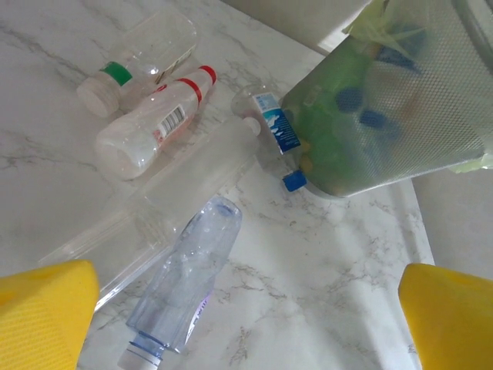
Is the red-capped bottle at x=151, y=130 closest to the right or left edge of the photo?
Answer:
left
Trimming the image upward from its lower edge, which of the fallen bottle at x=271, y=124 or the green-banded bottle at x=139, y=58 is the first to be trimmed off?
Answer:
the fallen bottle
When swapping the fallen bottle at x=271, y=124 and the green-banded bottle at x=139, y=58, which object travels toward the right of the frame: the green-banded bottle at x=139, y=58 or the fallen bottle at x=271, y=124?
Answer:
the green-banded bottle
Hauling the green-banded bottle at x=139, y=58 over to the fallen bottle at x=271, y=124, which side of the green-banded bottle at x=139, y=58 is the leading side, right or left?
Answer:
right
